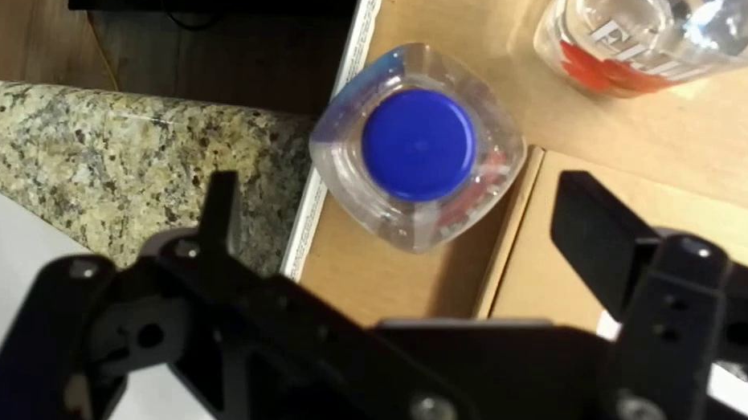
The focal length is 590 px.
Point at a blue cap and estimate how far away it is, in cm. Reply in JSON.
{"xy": [418, 131], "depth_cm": 15.1}
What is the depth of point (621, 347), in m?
0.08
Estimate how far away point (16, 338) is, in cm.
9.1
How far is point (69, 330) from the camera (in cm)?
9.2
